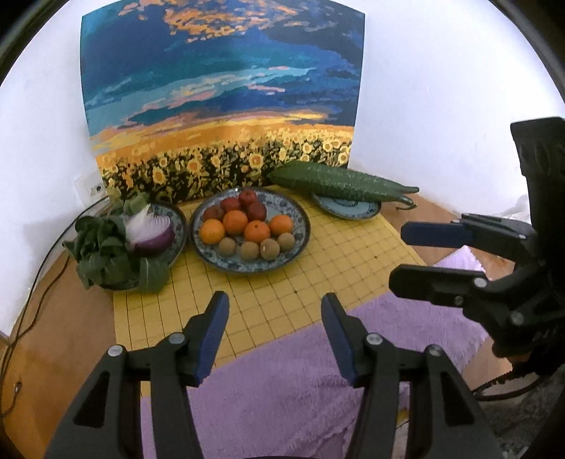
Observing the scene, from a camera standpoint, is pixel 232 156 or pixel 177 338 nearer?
pixel 177 338

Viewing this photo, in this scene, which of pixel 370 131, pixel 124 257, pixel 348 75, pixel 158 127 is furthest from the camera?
pixel 370 131

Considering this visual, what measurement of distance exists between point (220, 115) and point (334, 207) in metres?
0.25

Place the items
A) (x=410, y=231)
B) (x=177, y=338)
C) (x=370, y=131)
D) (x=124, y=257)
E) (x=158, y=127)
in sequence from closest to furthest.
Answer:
(x=177, y=338) → (x=410, y=231) → (x=124, y=257) → (x=158, y=127) → (x=370, y=131)

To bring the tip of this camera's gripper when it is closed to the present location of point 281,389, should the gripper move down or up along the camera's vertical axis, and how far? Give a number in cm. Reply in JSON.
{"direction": "down", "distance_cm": 11.1}

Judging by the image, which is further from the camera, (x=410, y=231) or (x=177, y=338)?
(x=410, y=231)

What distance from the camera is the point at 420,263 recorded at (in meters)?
0.30

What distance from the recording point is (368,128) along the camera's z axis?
1.321 feet

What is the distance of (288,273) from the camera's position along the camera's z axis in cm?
27.9

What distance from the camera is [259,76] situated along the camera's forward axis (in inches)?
10.50

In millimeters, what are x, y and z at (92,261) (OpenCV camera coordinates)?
(-206, 24, 183)

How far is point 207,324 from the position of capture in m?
0.09

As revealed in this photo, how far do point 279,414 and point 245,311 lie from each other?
123mm

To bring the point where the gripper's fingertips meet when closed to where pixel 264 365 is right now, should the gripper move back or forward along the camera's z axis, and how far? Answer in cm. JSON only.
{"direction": "forward", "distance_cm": 6.2}

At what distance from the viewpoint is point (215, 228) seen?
0.28 m

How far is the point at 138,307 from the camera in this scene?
225 mm

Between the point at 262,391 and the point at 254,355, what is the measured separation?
0.04 m

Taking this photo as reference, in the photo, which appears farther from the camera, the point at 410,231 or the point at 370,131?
the point at 370,131

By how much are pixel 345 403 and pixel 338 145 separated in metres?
0.44

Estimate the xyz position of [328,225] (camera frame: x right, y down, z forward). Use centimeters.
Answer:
(9.2, -2.5, 34.4)

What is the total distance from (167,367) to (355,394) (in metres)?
0.20

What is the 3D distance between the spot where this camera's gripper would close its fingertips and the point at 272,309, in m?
0.12

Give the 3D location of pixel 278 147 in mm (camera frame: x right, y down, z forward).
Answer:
(11, -170, 367)

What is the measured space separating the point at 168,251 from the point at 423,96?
0.56m

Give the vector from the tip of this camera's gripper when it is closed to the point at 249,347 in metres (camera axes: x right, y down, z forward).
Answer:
(-0.025, 0.079, 0.080)

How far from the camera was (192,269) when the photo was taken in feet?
0.89

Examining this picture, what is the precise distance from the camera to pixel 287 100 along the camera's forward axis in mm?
311
